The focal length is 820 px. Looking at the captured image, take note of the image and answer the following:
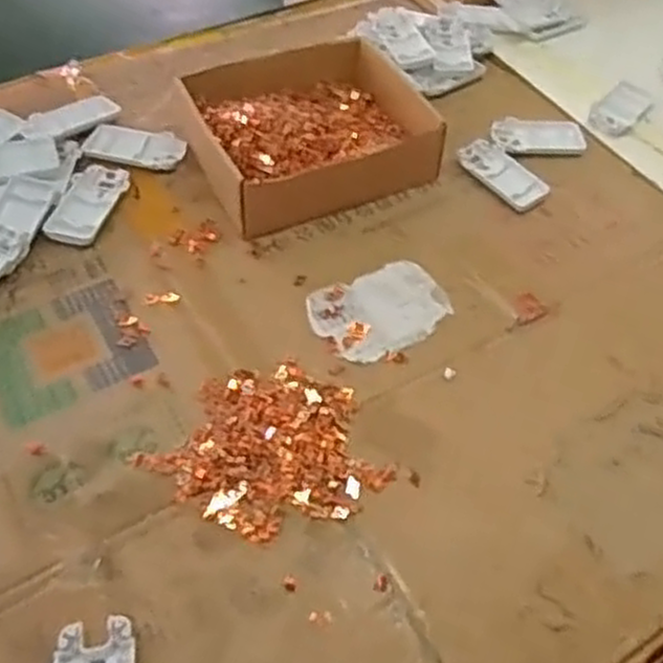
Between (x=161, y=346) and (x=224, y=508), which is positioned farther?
(x=161, y=346)

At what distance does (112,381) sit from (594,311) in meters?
0.396

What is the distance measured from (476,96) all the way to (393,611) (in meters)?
0.533

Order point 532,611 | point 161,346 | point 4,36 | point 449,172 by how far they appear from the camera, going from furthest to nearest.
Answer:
point 4,36
point 449,172
point 161,346
point 532,611

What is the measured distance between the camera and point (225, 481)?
0.589 metres

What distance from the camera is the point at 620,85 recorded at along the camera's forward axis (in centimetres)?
86.3

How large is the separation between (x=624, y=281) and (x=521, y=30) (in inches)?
14.47

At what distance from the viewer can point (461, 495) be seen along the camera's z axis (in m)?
0.593

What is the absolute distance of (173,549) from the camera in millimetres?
565

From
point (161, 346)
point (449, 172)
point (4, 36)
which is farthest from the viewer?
point (4, 36)

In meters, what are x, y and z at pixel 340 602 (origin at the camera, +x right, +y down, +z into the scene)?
(0.007, 0.168, 0.549)

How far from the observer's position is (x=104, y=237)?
0.719 metres

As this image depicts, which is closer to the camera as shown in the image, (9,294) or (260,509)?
(260,509)

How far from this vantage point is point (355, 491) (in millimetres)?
588

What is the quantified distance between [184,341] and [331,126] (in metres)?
0.264

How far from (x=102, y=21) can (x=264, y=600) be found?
6.613 ft

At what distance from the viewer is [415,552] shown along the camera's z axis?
0.567 metres

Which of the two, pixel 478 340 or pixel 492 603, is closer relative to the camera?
pixel 492 603

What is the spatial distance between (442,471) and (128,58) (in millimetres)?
574

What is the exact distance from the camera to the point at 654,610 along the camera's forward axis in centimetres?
55.8

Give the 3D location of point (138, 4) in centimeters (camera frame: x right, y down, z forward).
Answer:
(-53.9, -91.7, 222.5)

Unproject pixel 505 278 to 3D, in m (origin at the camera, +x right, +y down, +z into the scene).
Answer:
(0.153, -0.048, 0.710)

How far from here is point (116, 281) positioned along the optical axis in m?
0.695
